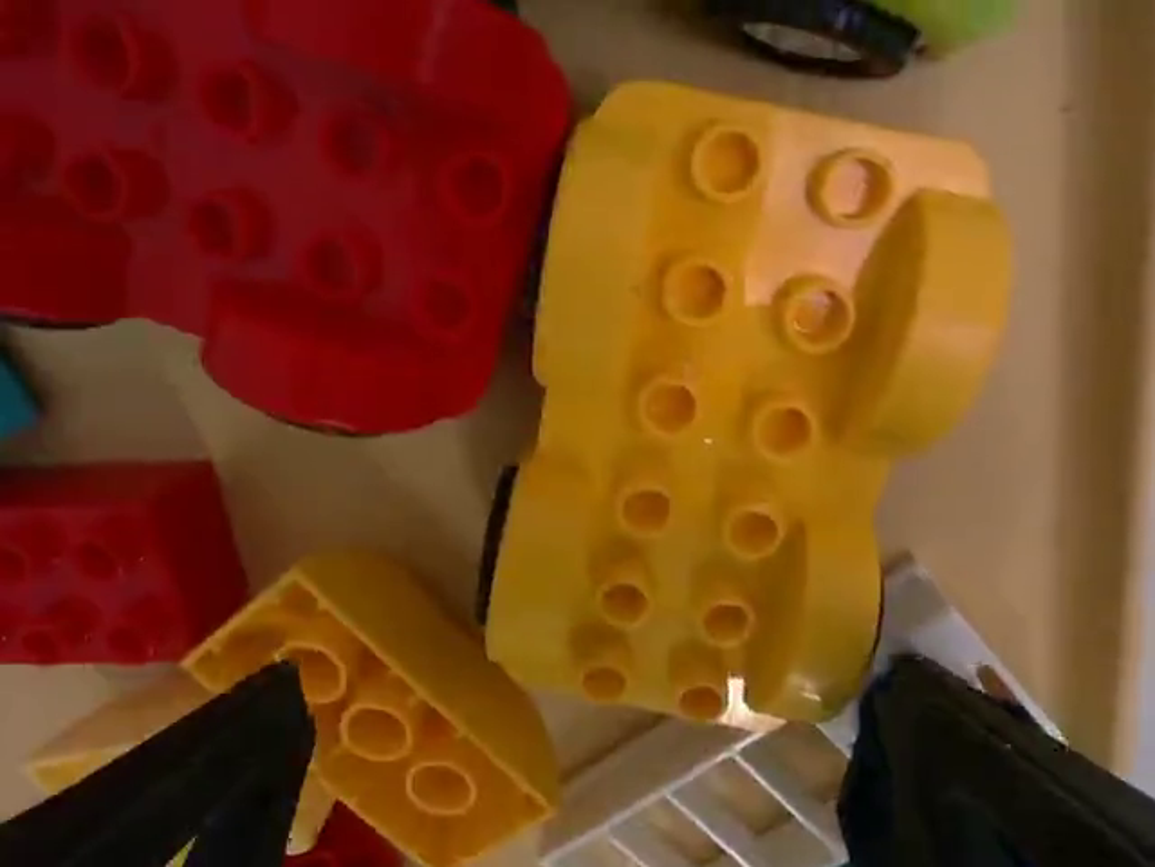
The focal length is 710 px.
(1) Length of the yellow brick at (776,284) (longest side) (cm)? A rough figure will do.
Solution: ~9 cm
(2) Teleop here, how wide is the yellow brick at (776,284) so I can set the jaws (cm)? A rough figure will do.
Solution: ~5 cm
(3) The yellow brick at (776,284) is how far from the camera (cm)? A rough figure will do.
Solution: ~9 cm
